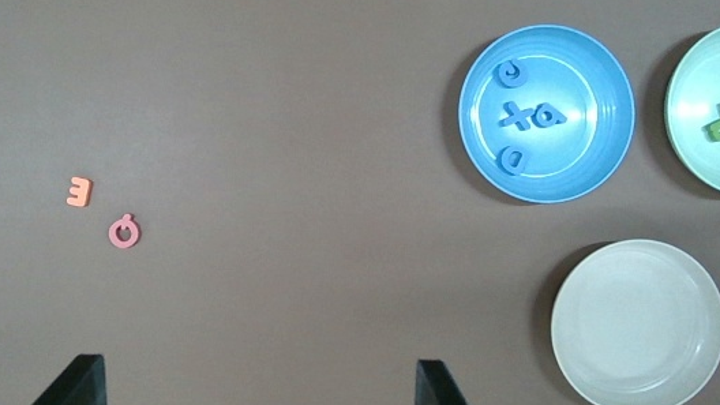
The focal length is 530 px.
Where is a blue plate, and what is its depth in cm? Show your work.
Pixel: (546, 96)
Opposite edges: (484, 176), (608, 51)
Span in pixels = √((608 - 484)² + (176 - 51)²) = 176 px
Real span ≈ 19.5 cm
Distance = focal length · real span / span in pixels = 530 · 19.5 / 176 = 58.7 cm
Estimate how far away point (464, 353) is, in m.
0.607
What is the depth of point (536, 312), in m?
0.607
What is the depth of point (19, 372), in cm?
59.9
